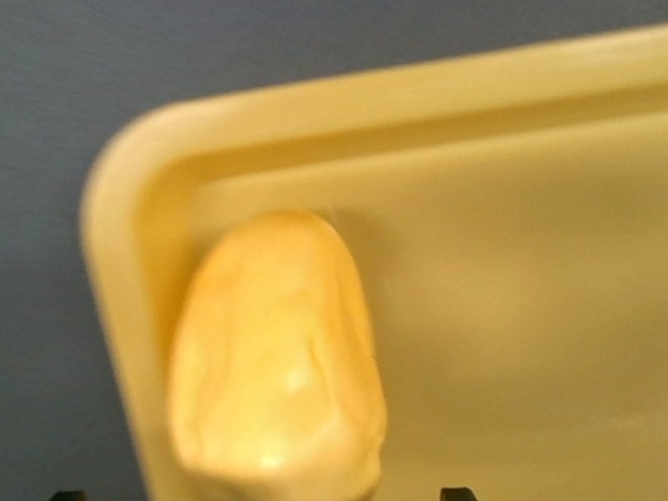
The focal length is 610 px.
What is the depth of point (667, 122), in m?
0.19
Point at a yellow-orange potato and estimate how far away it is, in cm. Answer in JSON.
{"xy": [278, 386], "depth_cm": 16.4}
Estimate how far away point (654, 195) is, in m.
0.20
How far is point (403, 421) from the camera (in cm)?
22.3
